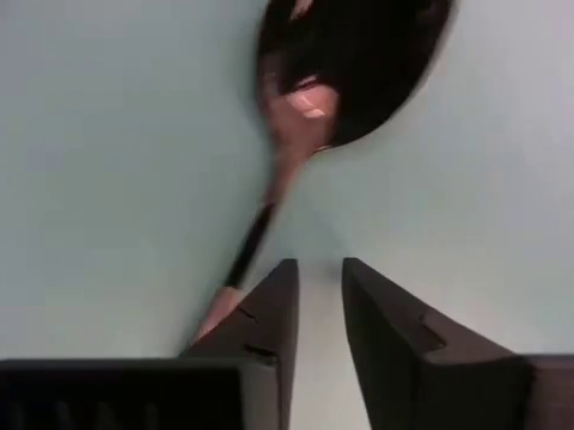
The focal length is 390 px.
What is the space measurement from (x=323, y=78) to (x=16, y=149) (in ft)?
0.228

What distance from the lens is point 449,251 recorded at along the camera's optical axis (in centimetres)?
11.4

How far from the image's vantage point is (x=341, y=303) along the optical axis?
0.113 meters

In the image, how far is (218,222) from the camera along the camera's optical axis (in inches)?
3.89

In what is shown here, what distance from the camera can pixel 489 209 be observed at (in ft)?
0.368

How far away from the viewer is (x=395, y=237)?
109 mm

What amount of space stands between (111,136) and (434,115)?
0.079m

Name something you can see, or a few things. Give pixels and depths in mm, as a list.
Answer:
- dark-handled spoon (353, 60): 87 mm

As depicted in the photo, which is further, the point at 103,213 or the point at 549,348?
the point at 549,348

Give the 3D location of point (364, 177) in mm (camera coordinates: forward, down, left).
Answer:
(102, -10, -20)

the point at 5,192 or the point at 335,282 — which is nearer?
the point at 5,192

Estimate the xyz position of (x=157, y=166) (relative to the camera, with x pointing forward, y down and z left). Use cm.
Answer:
(9.2, -1.1, 3.0)

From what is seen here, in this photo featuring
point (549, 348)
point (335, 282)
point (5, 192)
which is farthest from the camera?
point (549, 348)

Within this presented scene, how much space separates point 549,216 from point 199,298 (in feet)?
0.348

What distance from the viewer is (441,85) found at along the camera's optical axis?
0.098 metres

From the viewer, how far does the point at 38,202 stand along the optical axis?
0.294ft

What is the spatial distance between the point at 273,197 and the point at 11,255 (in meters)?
0.062

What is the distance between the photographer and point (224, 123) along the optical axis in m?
0.091
